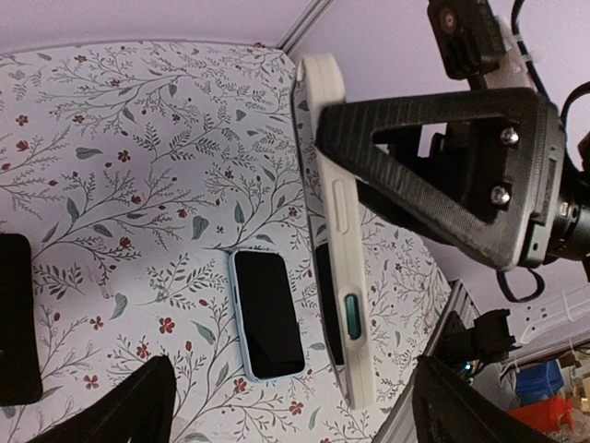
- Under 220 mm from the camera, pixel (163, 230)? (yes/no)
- no
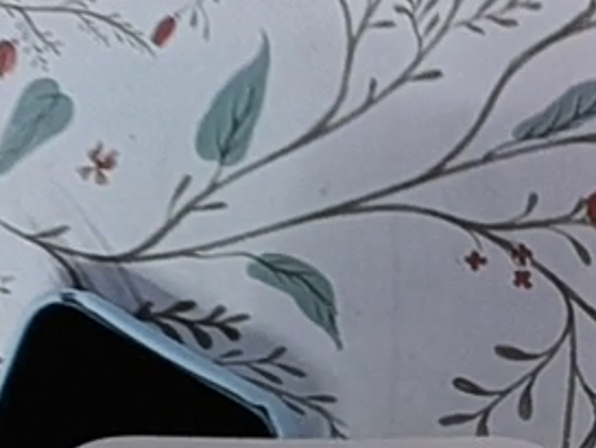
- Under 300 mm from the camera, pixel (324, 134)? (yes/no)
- yes
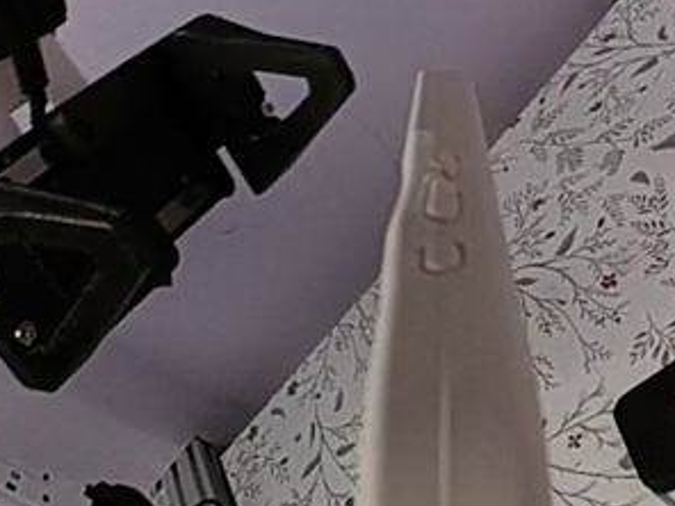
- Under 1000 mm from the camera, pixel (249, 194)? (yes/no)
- yes
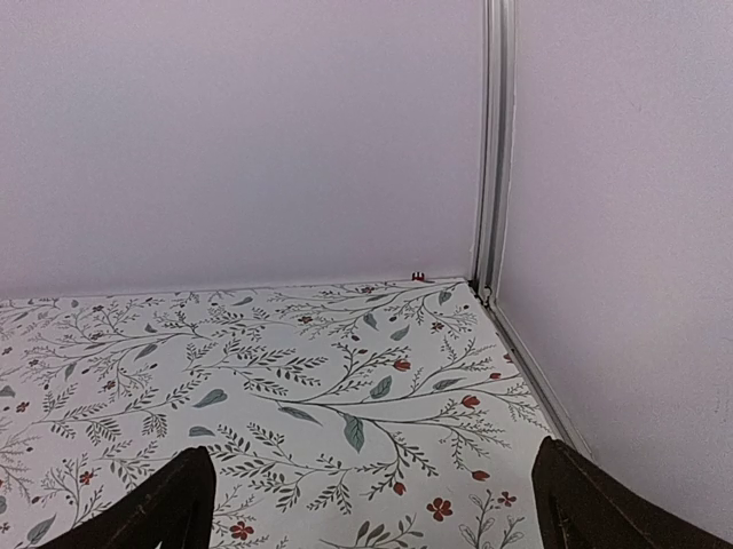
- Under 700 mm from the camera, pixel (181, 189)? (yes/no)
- yes
